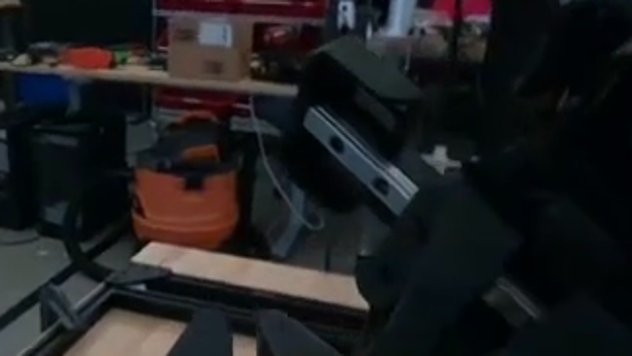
### What's the range from the camera to point (x=451, y=272) in centimetres?
It's roughly 17.0 cm from the lens.

### Which lies at a shorter distance from the camera: point (x=20, y=192) or point (x=306, y=182)?
The nearer one is point (x=306, y=182).

### I'm wondering how far point (x=26, y=18) is from point (x=208, y=302). (Unit: centimetres)
Straight line: 430.6 cm.

### depth of point (x=26, y=18)
(Unit: centimetres)
Point (x=26, y=18) sits about 431.4 cm away.

### Does point (x=208, y=302) sit beyond the 30 cm mark from the camera? (yes/no)
Yes.

